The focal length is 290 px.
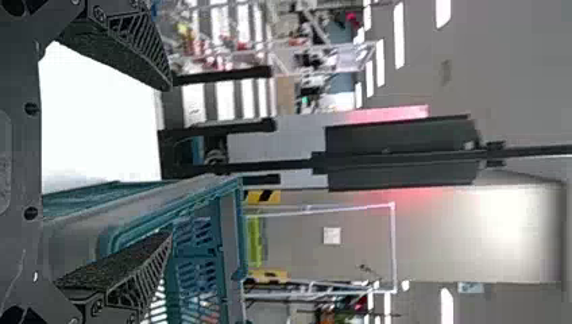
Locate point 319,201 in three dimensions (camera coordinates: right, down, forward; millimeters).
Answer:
(249, 310, 2216)

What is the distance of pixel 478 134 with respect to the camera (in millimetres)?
1347

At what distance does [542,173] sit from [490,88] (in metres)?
1.03

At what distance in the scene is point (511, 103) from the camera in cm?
248.3

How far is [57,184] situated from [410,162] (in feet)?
4.22

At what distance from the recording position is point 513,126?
2.45 metres

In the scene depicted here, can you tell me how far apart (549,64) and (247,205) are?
2447mm

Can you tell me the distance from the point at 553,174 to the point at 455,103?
1.62 metres

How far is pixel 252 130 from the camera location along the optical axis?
66.32 inches

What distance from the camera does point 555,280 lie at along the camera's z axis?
197.0 centimetres

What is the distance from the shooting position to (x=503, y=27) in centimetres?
263.8

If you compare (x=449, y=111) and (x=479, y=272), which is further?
(x=449, y=111)

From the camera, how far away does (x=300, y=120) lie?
7.397 feet

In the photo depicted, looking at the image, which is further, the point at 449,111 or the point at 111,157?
the point at 449,111

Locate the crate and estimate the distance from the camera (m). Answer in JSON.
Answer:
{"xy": [234, 236], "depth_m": 0.498}

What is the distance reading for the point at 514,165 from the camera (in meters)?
2.42

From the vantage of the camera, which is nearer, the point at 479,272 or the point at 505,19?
the point at 479,272

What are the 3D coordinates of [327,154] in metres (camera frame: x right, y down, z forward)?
(0.198, -0.030, 1.412)
